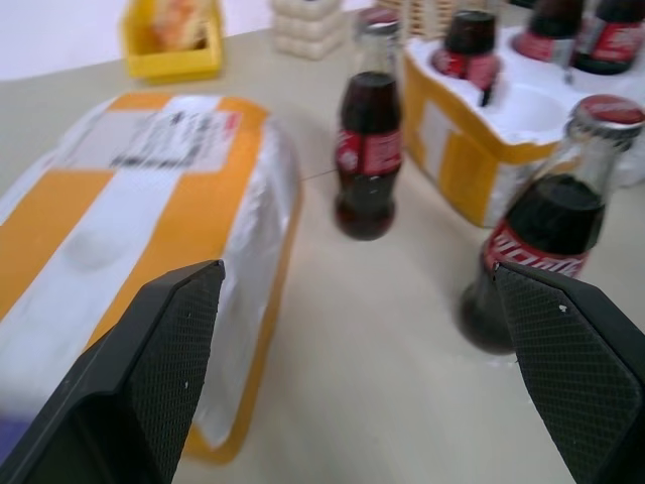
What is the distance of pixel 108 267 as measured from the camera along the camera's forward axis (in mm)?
229

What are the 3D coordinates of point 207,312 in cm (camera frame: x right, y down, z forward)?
(-2.7, 1.6, 9.2)

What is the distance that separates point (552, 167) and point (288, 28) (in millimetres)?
509

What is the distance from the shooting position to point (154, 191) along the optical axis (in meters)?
0.272

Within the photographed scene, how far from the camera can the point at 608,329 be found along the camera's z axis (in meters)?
0.066

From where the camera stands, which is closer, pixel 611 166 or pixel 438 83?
pixel 611 166

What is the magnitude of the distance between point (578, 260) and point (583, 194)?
37mm

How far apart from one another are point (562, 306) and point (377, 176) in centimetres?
24.1

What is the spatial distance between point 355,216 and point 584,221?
0.585 feet

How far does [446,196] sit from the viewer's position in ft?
1.236

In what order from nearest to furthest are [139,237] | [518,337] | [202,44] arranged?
[518,337], [139,237], [202,44]

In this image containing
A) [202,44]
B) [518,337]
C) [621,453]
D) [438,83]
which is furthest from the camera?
[202,44]

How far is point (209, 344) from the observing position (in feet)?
0.308

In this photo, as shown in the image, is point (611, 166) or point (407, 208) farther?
point (407, 208)

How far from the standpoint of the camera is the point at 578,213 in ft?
0.639

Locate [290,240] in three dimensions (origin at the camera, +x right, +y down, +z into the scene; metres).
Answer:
(-0.027, -0.003, 0.344)

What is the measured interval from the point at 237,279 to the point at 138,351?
0.164 m

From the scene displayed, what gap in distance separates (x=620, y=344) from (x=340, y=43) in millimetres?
646

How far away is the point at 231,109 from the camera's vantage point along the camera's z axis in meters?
0.334

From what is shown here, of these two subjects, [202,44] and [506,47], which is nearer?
[506,47]

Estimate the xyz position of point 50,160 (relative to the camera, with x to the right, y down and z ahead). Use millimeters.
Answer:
(-210, -64, 306)

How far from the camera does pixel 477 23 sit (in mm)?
321

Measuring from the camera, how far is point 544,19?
34.9 centimetres
